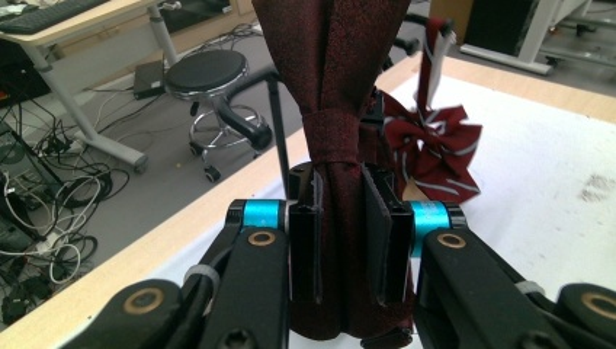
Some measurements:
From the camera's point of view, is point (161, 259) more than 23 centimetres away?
Yes.
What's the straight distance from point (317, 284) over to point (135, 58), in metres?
About 1.883 metres.
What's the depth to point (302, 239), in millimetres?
About 78 millimetres.
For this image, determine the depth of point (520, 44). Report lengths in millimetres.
About 1772 millimetres.
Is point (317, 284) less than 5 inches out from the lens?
Yes.
